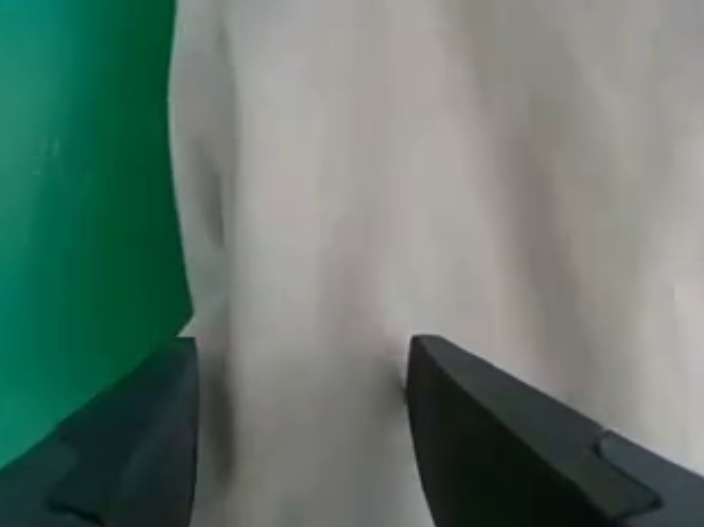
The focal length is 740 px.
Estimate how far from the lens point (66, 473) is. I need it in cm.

6.2

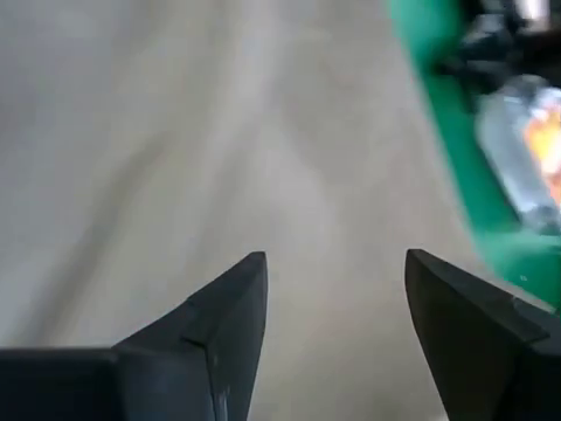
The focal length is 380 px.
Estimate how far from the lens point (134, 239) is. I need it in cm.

17.8

